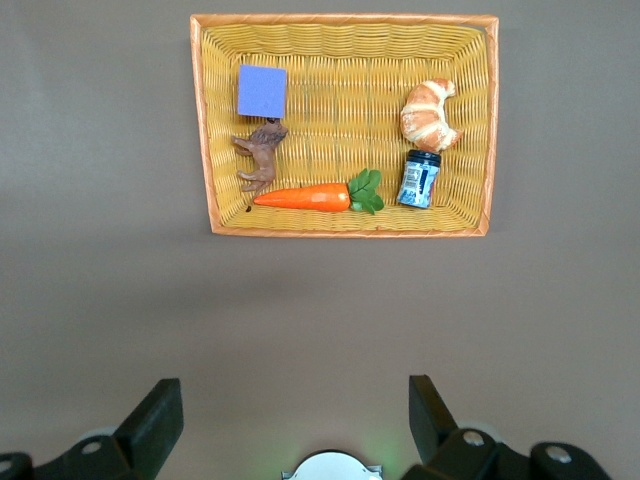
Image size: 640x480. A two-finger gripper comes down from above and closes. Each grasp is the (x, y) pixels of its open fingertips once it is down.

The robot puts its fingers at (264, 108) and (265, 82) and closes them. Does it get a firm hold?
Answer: No

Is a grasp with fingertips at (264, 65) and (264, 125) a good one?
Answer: Yes

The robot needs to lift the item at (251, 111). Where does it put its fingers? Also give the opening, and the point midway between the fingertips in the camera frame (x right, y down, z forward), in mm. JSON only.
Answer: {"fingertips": [[235, 93], [293, 98]], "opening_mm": 80, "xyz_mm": [-79, -199, 525]}

